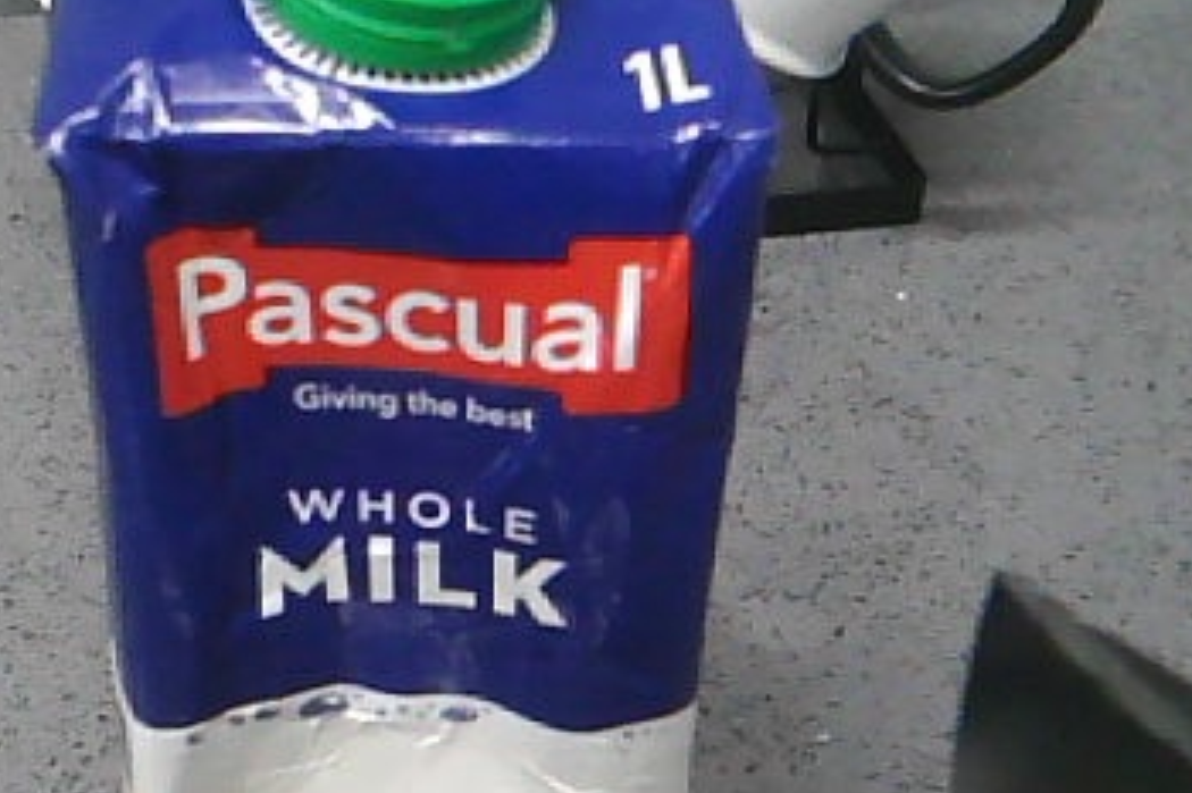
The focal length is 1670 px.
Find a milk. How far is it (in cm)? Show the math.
Pixel: (417, 318)
Opposite edges: (109, 523), (722, 456)
Apparent span = √((722 − 109)² + (523 − 456)²) = 617 px
Real span ≈ 6.8 cm
Depth = focal length × real span / apparent span = 1670 × 6.8 / 617 = 18.4 cm
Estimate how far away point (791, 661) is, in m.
0.36
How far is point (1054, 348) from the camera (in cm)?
44.5
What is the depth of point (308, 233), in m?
0.17
